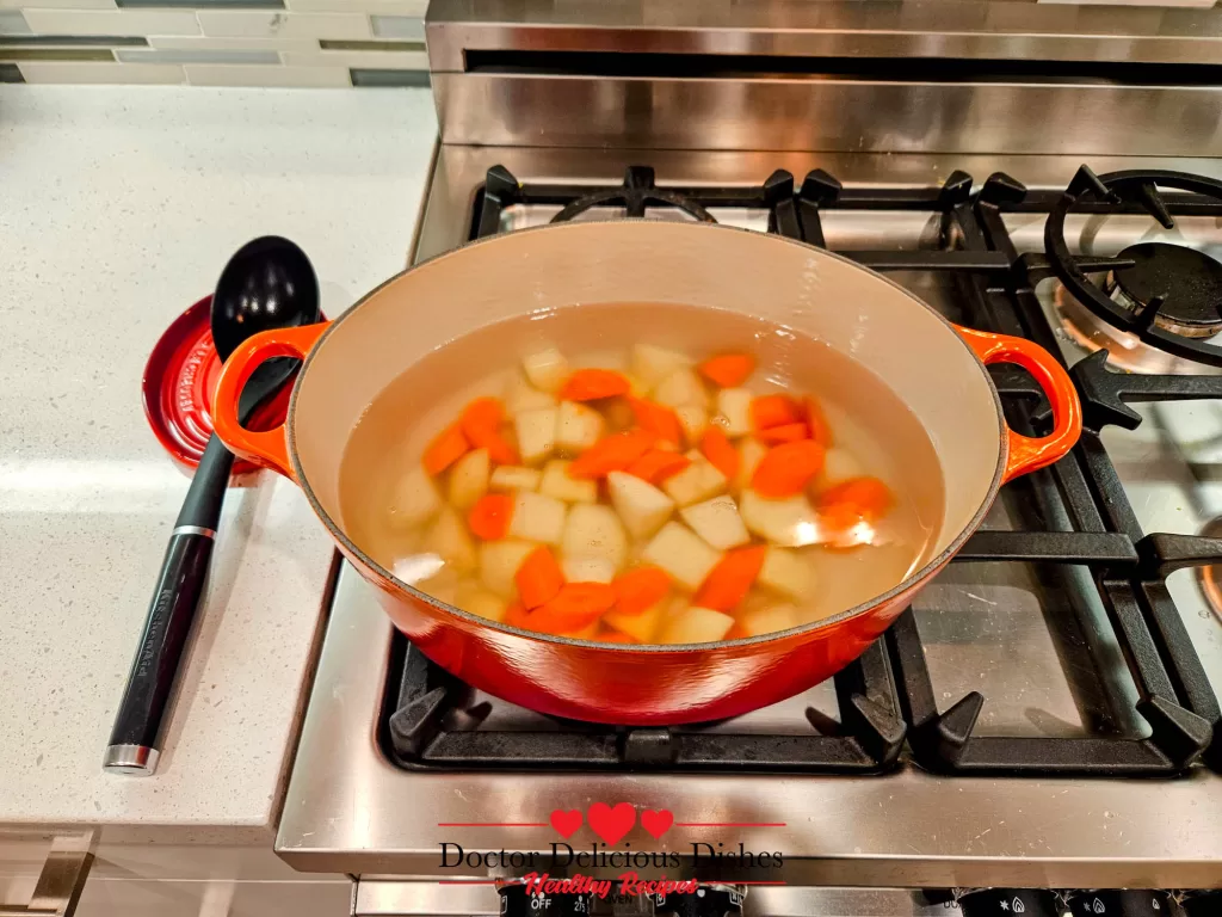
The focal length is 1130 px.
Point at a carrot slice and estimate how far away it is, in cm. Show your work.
Location: (611, 455)
Opposite edges: (568, 474), (653, 435)
Size in pixels = sqrt((653 - 568)**2 + (474 - 435)**2) = 94 px
Real size ~ 4.8 cm
Depth = focal length * real size / size in pixels = 1130 * 4.8 / 94 = 57.7 cm
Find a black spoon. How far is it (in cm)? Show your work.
Location: (187, 555)
Opposite edges: (124, 771), (283, 240)
Size in pixels = sqrt((283 - 124)**2 + (771 - 240)**2) = 554 px
Real size ~ 26.5 cm
Depth = focal length * real size / size in pixels = 1130 * 26.5 / 554 = 54.1 cm
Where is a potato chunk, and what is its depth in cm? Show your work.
Location: (779, 518)
Opposite edges: (739, 504), (819, 531)
Size in pixels = sqrt((819 - 739)**2 + (531 - 504)**2) = 84 px
Real size ~ 4.1 cm
Depth = focal length * real size / size in pixels = 1130 * 4.1 / 84 = 55.2 cm
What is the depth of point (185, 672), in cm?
51.0
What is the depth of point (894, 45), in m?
0.706
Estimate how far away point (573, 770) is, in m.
0.483
